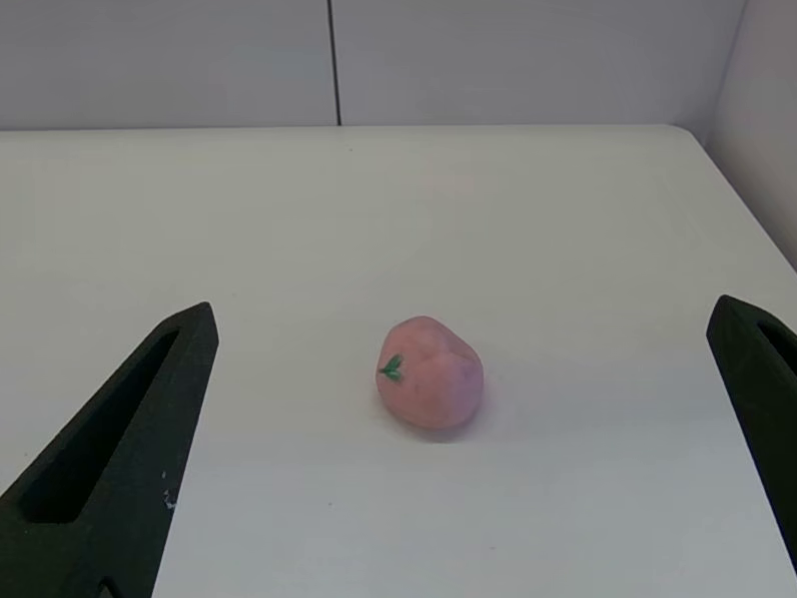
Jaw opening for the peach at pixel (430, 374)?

5.6 centimeters

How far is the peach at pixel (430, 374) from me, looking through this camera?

30.9 centimeters

